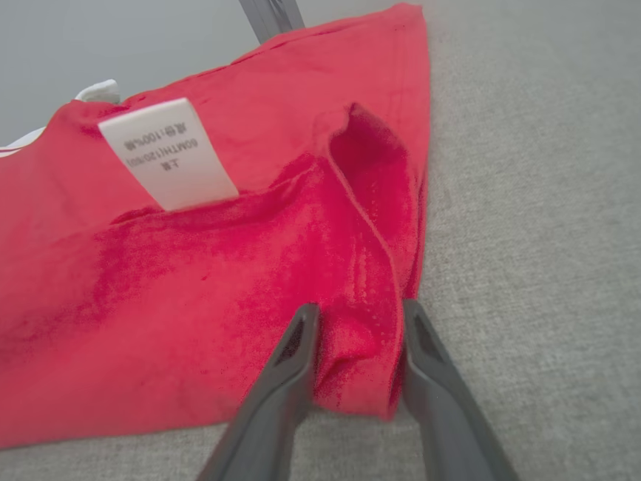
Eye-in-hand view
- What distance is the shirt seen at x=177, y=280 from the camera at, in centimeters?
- ~13.3 centimeters
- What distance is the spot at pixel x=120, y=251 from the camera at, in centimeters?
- ~14.1 centimeters
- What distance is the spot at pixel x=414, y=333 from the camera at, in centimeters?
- ~8.9 centimeters
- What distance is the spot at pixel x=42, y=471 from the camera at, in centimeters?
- ~11.3 centimeters
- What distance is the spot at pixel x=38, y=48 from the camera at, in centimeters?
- ~56.5 centimeters
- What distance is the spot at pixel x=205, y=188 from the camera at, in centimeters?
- ~12.9 centimeters
